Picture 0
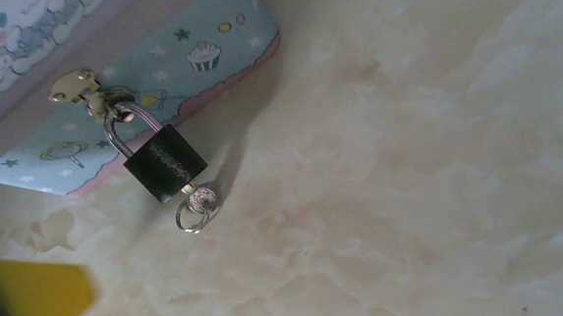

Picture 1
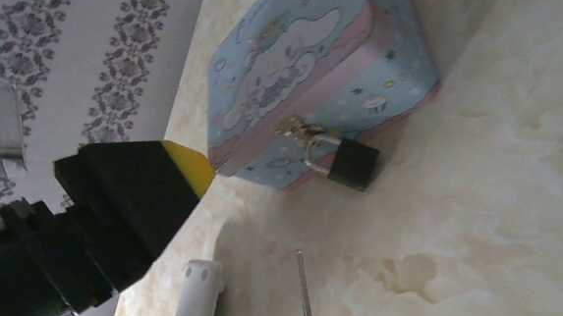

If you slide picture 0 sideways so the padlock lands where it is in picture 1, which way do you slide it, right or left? right
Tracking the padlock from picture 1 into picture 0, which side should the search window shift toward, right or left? left
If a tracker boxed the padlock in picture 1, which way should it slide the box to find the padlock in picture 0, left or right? left
